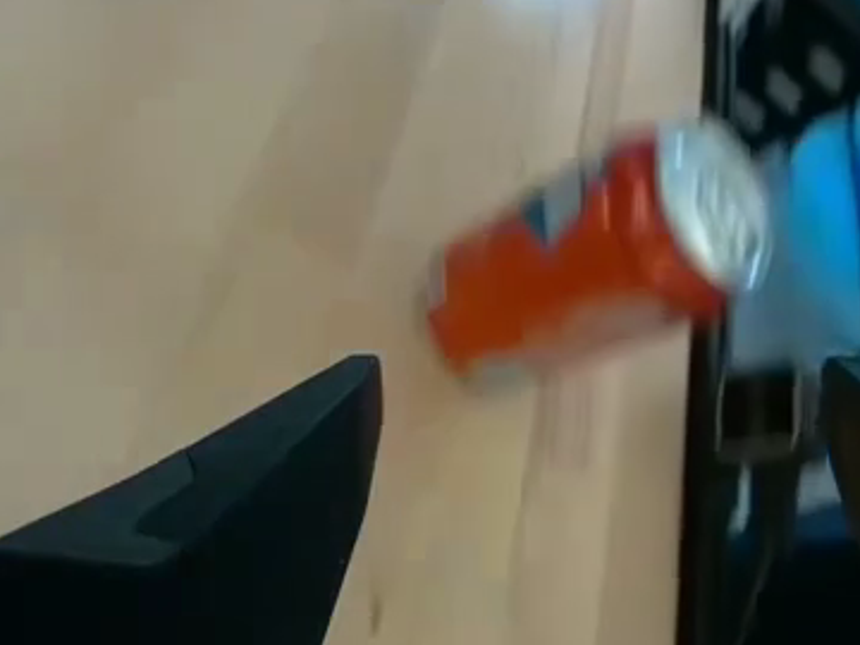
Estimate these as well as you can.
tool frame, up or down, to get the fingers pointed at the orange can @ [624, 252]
down
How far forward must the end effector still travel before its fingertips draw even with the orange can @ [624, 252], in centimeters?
11.9 cm
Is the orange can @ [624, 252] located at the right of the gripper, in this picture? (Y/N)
Y
